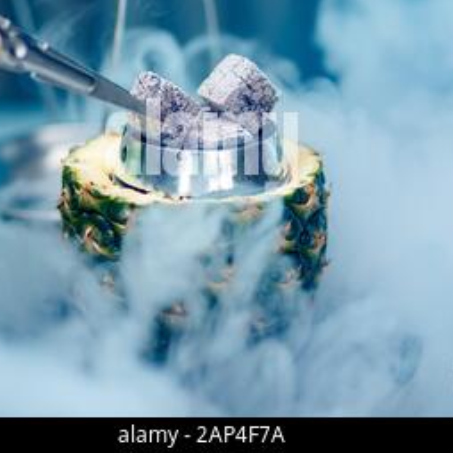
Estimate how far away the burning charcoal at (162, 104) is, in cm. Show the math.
Endpoints: (158, 74), (158, 144)
Physical size ≈ 2.9 cm
Size in pixels = 144 − 74 = 70 px
Focal length ≈ 1600 px
Depth = focal length × physical size / size in pixels = 1600 × 2.9 / 70 = 66.3 cm
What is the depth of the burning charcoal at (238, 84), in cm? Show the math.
Endpoints: (211, 70), (274, 108)
Physical size ≈ 3.1 cm
Size in pixels = √((274 − 211)² + (108 − 70)²) = 74 px
Depth = focal length × physical size / size in pixels = 1600 × 3.1 / 74 = 67.0 cm
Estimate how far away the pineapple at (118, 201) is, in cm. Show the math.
Endpoints: (61, 227), (327, 227)
Physical size ≈ 11.0 cm
Size in pixels = 327 − 61 = 266 px
Depth = focal length × physical size / size in pixels = 1600 × 11.0 / 266 = 66.2 cm
